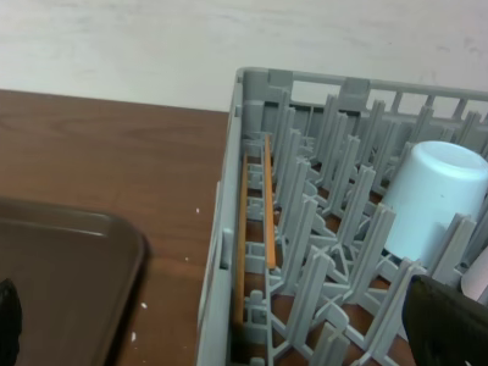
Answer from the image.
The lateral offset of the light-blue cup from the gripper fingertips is 17 cm to the right.
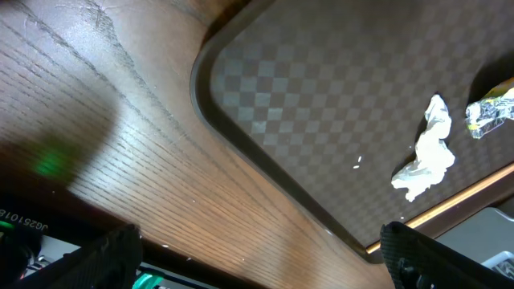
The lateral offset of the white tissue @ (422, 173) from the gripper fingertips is 18 cm to the right.
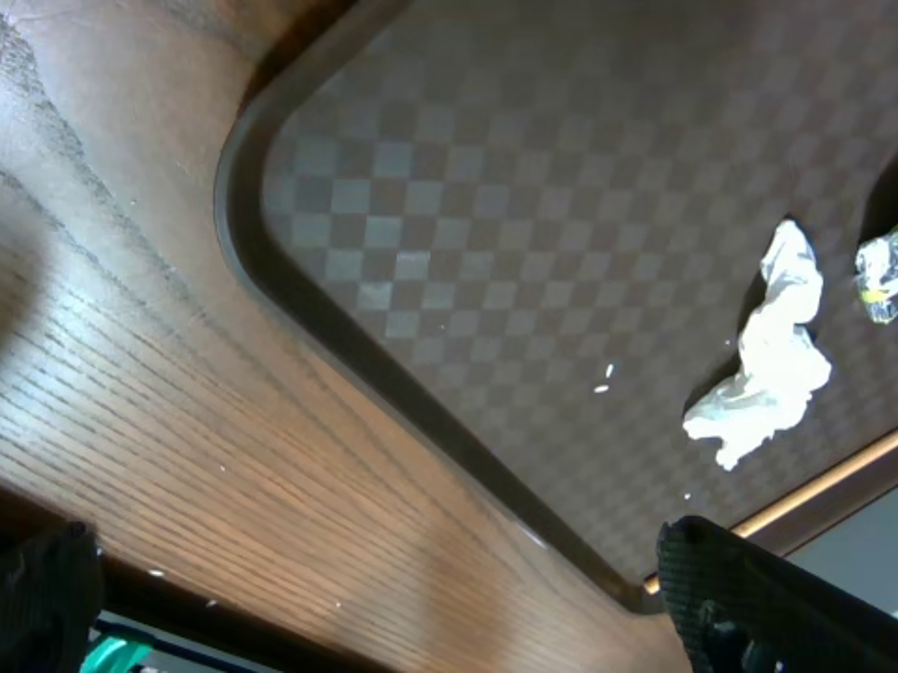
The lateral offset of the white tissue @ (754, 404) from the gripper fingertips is 18 cm to the right.
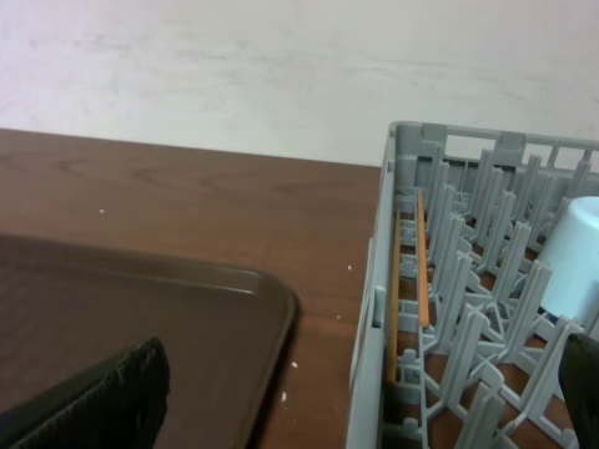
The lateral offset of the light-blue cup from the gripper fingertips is 17 cm to the right.
